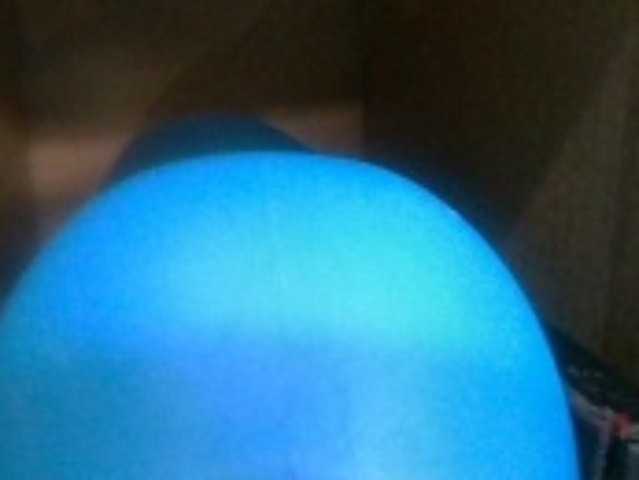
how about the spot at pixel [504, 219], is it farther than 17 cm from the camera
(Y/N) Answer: N
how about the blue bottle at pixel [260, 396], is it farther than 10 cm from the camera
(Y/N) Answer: N
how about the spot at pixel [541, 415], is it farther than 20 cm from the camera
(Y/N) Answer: N
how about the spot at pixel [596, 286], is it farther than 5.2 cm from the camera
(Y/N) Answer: Y
